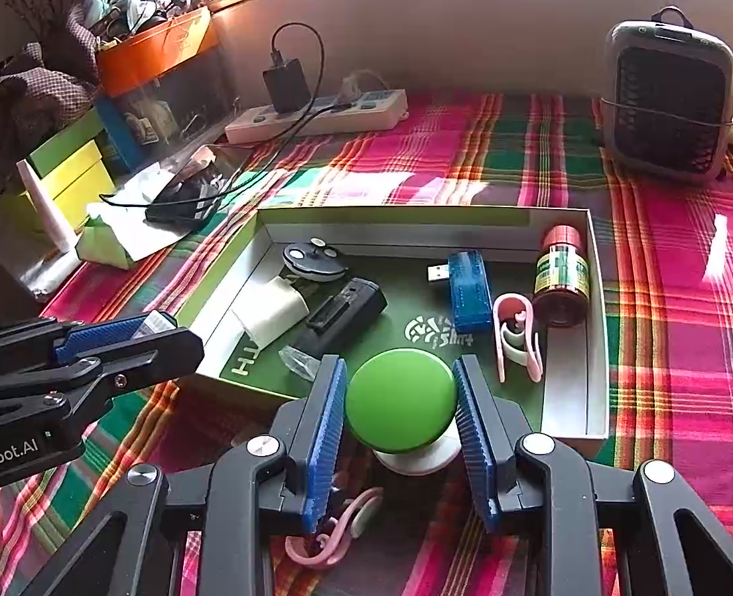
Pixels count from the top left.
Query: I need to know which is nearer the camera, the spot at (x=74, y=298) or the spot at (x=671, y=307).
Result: The spot at (x=671, y=307).
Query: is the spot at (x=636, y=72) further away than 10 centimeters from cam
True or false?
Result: True.
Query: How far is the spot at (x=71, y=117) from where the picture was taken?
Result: 45.3 centimeters.
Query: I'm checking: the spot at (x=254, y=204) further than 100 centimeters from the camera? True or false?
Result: False.
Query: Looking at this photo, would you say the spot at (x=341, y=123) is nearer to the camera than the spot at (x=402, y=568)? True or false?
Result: False.
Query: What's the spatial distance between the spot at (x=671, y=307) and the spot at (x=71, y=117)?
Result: 73.9 centimeters.
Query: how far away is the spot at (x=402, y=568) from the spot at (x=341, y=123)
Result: 45.8 centimeters.
